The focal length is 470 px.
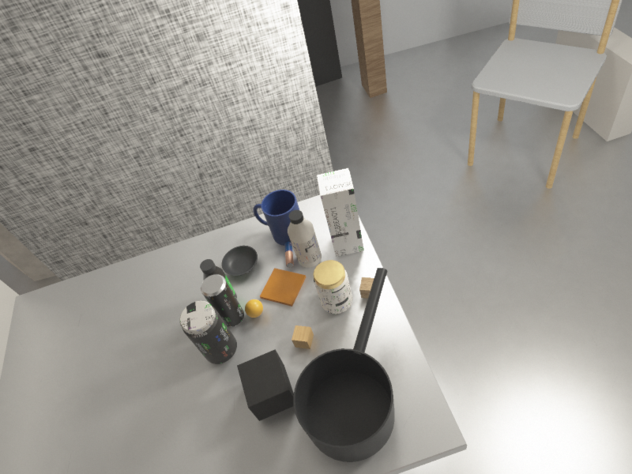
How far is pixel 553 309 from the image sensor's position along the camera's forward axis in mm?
1817

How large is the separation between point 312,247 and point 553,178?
61.52 inches

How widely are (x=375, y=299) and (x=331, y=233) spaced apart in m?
0.214

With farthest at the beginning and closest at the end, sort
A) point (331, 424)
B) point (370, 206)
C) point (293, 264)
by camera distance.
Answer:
point (370, 206), point (293, 264), point (331, 424)

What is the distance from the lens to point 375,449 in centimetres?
80.6

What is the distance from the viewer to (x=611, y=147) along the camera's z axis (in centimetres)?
227.9

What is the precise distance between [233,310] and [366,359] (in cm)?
31.1

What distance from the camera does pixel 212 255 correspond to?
46.49 inches

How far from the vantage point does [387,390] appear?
863 millimetres

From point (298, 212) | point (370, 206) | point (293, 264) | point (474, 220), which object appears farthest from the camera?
point (370, 206)

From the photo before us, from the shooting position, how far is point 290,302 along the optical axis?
1.041 m

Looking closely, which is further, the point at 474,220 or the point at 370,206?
the point at 370,206

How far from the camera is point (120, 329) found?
108.9cm

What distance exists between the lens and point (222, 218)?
149.7cm

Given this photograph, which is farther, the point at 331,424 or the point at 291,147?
the point at 291,147

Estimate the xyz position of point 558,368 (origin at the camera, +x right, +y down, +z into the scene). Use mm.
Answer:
(857, 466, 1675)

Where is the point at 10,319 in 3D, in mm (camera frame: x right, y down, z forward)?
(-754, 204, 1168)

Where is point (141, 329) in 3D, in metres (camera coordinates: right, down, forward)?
(-0.400, 0.210, 1.080)

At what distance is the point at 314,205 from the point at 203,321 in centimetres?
46.2

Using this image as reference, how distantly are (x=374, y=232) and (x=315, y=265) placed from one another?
45.40 inches

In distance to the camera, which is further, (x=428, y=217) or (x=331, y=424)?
(x=428, y=217)

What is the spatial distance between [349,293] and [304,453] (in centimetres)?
31.6

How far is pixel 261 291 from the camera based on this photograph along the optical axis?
107.3 cm
